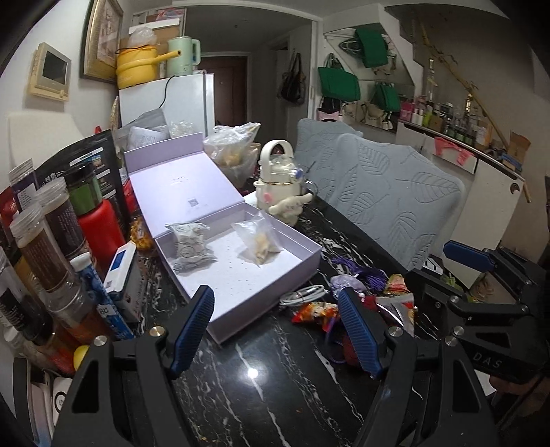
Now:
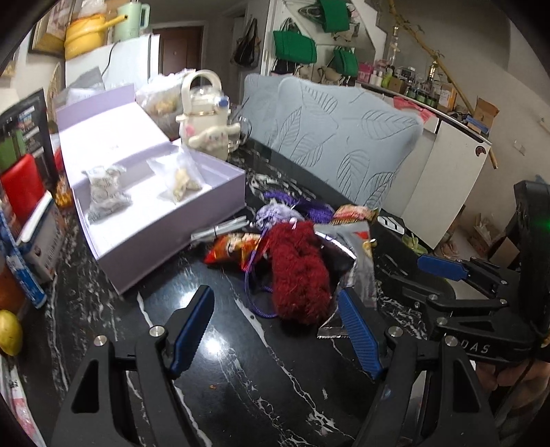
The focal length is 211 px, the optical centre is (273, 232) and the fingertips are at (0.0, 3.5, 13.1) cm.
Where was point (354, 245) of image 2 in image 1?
[402, 314]
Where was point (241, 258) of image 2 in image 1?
[323, 322]
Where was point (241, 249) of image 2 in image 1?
[324, 316]
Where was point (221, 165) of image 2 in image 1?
[297, 234]
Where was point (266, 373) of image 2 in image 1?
[335, 401]
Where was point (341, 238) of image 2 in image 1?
[394, 308]
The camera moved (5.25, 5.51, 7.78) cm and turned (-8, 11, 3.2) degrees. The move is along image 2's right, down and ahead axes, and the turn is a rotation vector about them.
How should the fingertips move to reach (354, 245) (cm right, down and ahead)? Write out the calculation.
Same point in image 1: (402, 314)
Lens distortion: too large to triangulate
Estimated depth: about 19.6 cm
Right of the camera: about 7.8 cm
Down from the camera: about 1.2 cm
Offset = (right, down, depth) - fingertips = (7.8, 1.2, 19.6) - (0.0, 3.5, 13.1) = (7.8, -2.3, 6.5) cm
Between the fingers? no
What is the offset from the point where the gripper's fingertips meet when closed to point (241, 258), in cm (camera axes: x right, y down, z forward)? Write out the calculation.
Same point in image 1: (323, 322)
Lens distortion: too large to triangulate
Estimated depth: about 21.2 cm
Right of the camera = (x - centre x) * depth / focal length = (241 - 273) * 21.2 / 211 = -3.2 cm
Down from the camera = (y - centre y) * depth / focal length = (258 - 232) * 21.2 / 211 = 2.6 cm
Offset = (right, down, depth) - fingertips = (-3.2, 2.6, 21.2) - (0.0, 3.5, 13.1) = (-3.2, -0.9, 8.1) cm
Between the fingers? no
